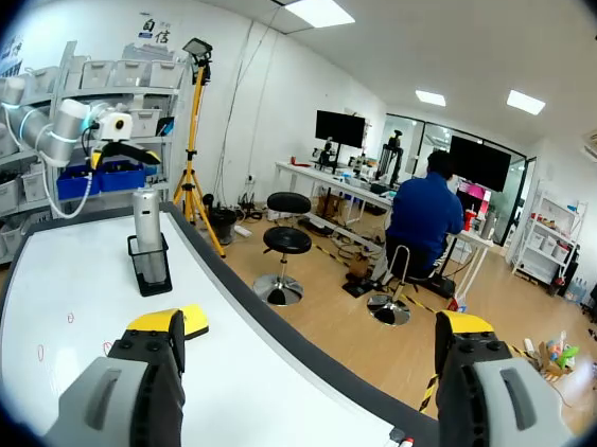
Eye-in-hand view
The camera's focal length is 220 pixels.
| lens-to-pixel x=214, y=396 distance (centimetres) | 22 |
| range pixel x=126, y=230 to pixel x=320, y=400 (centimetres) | 66 |
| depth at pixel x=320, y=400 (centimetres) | 24 |
